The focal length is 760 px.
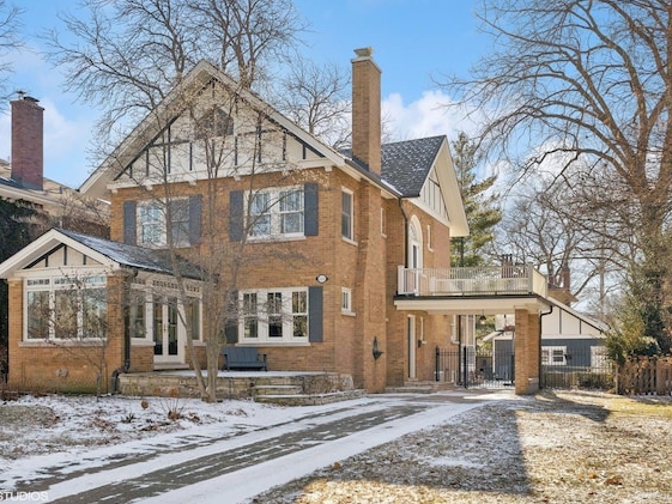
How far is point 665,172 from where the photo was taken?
10321mm

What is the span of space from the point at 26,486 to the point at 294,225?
14.0m

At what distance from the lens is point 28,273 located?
19673 millimetres

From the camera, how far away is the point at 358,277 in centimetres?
2266

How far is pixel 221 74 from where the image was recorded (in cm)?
1745

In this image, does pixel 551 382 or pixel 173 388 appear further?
pixel 551 382

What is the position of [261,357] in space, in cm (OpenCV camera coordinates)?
(-210, 298, 2139)

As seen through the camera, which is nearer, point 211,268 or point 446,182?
point 211,268

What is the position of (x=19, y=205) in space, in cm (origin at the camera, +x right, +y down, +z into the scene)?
(-1098, -162, 2627)

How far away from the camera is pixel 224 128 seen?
56.0 feet

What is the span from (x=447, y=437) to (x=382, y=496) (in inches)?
180

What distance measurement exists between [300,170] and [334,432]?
9865 millimetres

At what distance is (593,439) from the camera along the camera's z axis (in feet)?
39.4

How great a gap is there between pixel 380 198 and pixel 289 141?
4003 mm

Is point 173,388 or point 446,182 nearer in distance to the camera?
point 173,388

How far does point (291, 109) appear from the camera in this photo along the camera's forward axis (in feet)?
69.1

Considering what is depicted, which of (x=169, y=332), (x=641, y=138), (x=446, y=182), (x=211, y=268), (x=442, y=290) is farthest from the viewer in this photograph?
(x=446, y=182)

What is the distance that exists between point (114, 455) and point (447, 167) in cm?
2147

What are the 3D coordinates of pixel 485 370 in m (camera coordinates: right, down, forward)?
(7.94, 6.29, 40.23)

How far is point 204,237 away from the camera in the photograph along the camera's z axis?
1860cm

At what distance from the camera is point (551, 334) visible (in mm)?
43150

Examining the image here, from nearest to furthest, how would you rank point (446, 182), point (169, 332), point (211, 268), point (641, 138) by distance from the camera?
point (641, 138) < point (211, 268) < point (169, 332) < point (446, 182)

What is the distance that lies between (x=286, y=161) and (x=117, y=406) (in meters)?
7.29
